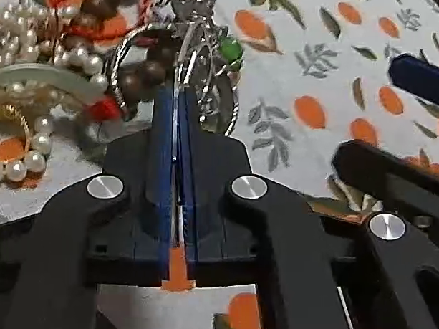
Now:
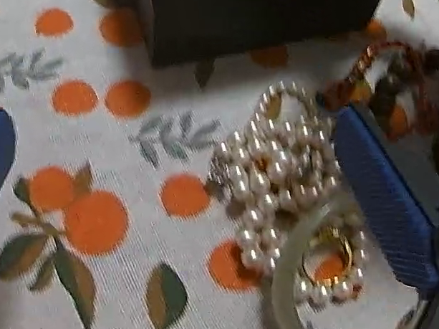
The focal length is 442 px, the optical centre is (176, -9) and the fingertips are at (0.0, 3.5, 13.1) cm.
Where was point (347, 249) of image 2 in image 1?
[26, 131]
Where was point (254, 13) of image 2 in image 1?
out of view
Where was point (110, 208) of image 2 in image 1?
out of view
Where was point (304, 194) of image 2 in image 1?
out of view
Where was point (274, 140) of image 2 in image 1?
out of view
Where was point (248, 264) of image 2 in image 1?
out of view
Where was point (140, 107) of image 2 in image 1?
out of view
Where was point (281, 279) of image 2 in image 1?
out of view
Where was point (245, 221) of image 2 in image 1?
out of view
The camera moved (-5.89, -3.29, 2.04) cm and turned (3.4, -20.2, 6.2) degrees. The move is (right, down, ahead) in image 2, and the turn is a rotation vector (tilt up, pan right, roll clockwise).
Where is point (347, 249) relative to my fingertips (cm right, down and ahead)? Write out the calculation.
Same point in image 1: (26, 131)
Lens distortion: too large to triangulate
Depth ≈ 13.8 cm
Right of the camera ≈ 6.5 cm
Down from the camera ≈ 9.8 cm
From the fingertips = (right, down, depth) - fingertips = (6.5, 9.8, 13.8) - (0.0, 3.5, 13.1) = (6.5, 6.3, 0.7) cm
Between the fingers? no
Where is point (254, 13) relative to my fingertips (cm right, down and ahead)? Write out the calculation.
Same point in image 1: out of view, so can't triangulate
Depth ≈ 19.9 cm
Right of the camera = (x - centre x) · depth / focal length = (254 - 176) · 19.9 / 442 = 3.5 cm
Down from the camera = (y - centre y) · depth / focal length = (13 - (-9)) · 19.9 / 442 = 1.0 cm
From the fingertips = (right, down, depth) - fingertips = (3.5, 1.0, 19.9) - (0.0, 3.5, 13.1) = (3.5, -2.5, 6.8) cm
Between the fingers? no
